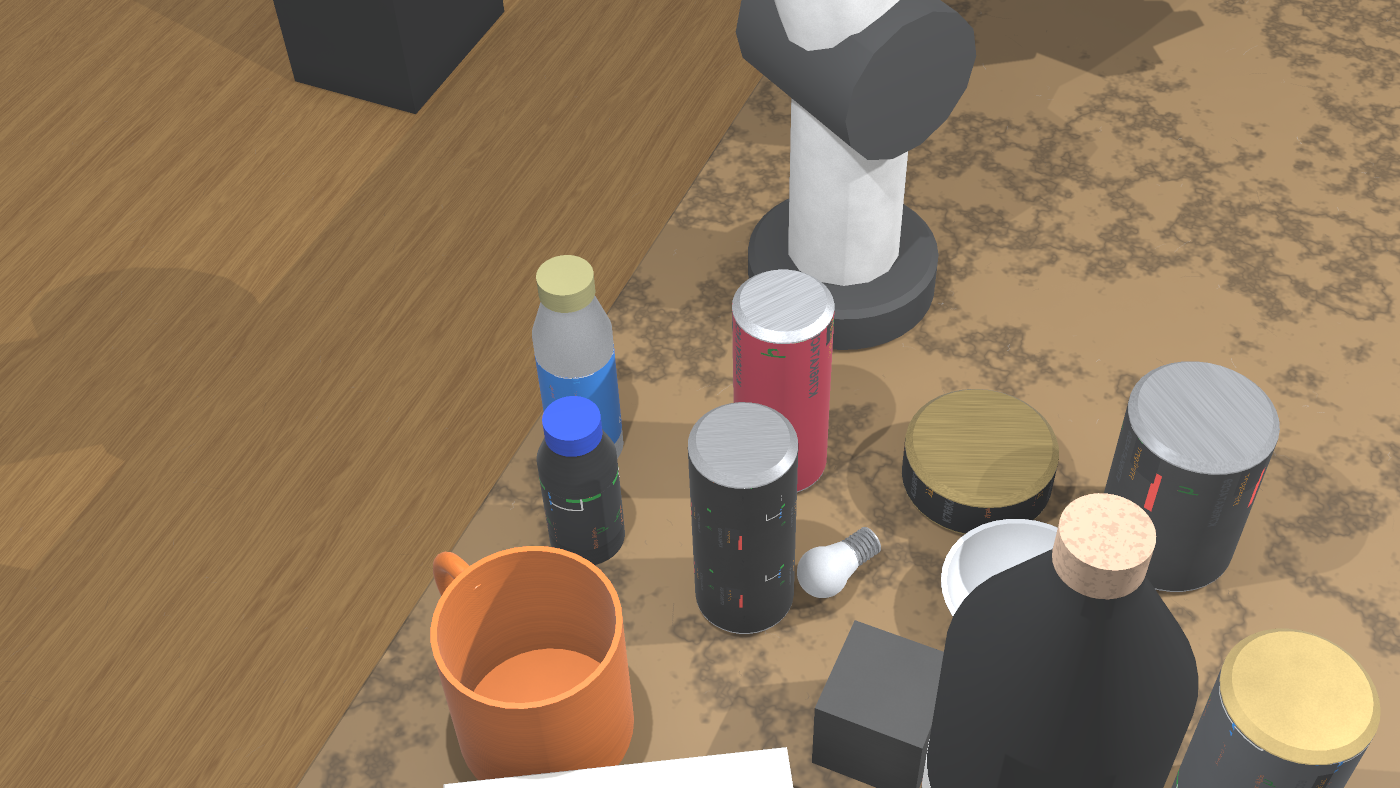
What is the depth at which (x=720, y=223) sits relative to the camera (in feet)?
3.452

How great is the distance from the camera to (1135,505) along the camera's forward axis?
50.3 centimetres

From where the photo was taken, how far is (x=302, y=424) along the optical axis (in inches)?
69.42

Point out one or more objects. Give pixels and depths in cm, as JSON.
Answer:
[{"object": "bottle", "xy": [575, 341], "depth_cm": 83.7}, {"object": "can", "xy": [743, 515], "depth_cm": 75.8}]

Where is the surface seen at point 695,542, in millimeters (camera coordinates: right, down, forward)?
(-2, 75, 803)

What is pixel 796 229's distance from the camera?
95.2 cm

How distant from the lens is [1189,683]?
1.773 feet

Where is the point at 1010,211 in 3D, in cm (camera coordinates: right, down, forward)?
(20.7, -12.1, 105.2)

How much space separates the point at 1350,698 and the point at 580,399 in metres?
0.389

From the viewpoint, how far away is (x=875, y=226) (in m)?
0.930

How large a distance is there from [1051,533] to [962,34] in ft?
0.889

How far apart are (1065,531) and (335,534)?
1270mm

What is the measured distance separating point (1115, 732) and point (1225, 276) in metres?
0.556

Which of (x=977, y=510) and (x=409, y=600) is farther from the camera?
(x=409, y=600)

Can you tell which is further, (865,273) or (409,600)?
(409,600)

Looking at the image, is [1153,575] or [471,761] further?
[1153,575]

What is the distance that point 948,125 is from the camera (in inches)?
43.80

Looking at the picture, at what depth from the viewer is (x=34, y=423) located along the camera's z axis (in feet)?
5.824
